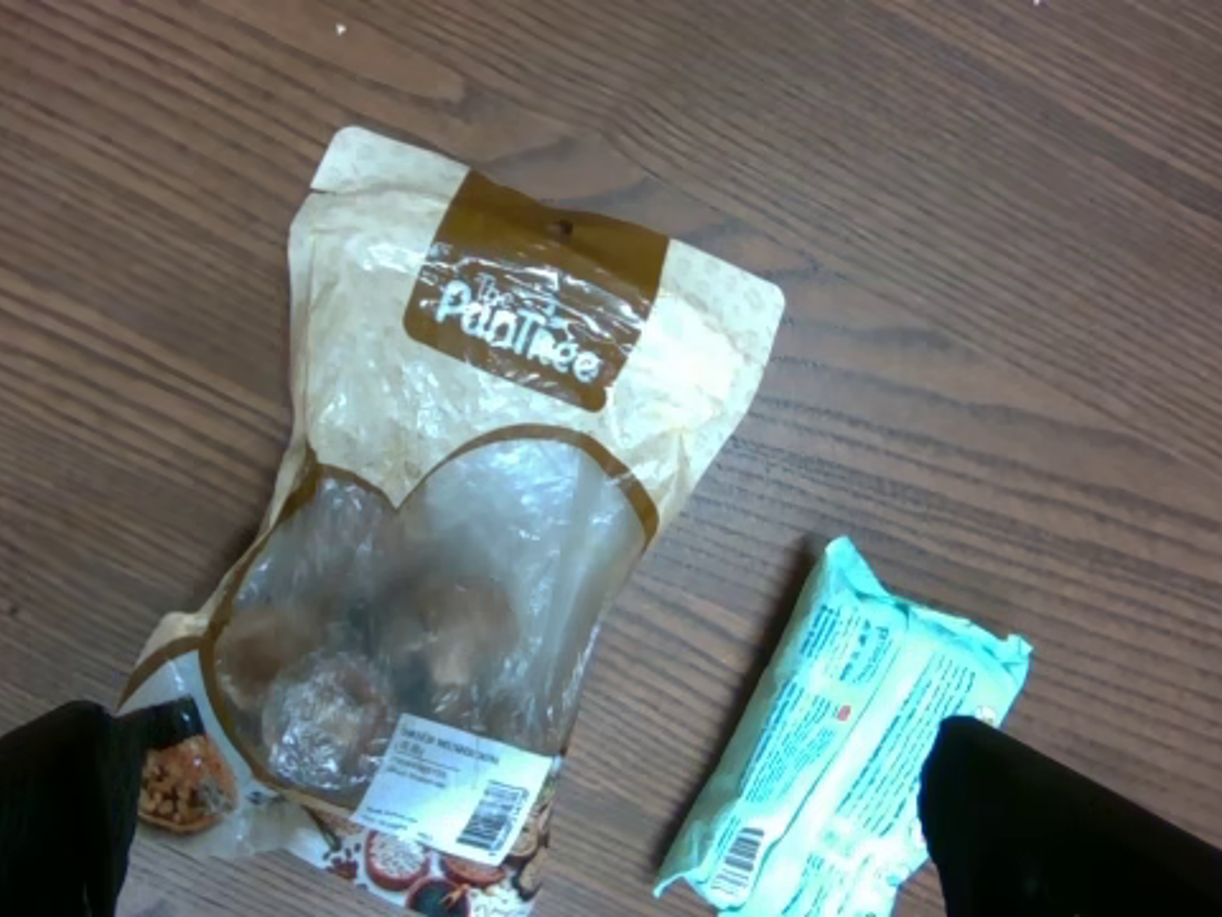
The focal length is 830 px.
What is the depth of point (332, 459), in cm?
23.4
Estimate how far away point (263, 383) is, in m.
0.267
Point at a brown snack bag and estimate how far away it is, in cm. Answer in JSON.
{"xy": [533, 345], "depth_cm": 25.2}
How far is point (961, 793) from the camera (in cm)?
8.9
